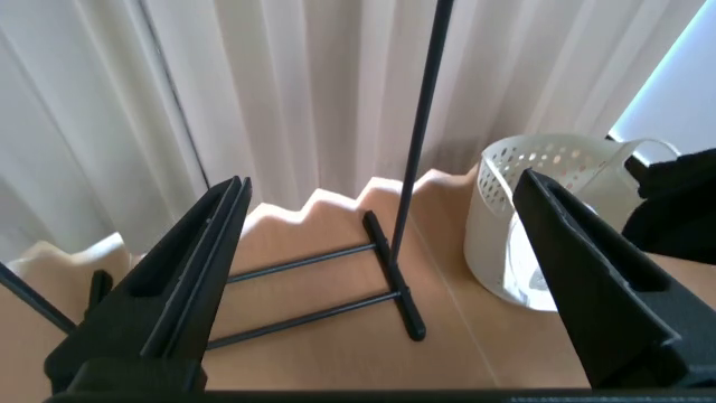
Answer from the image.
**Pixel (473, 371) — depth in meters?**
roughly 0.863m

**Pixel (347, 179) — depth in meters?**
roughly 1.126m

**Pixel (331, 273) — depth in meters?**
roughly 1.026m

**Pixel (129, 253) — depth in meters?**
roughly 1.017m

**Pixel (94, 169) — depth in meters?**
roughly 0.792m

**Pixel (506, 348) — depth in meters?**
roughly 0.903m

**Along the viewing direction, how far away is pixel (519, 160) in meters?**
roughly 1.011m

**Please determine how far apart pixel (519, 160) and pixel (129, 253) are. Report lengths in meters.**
roughly 1.112m

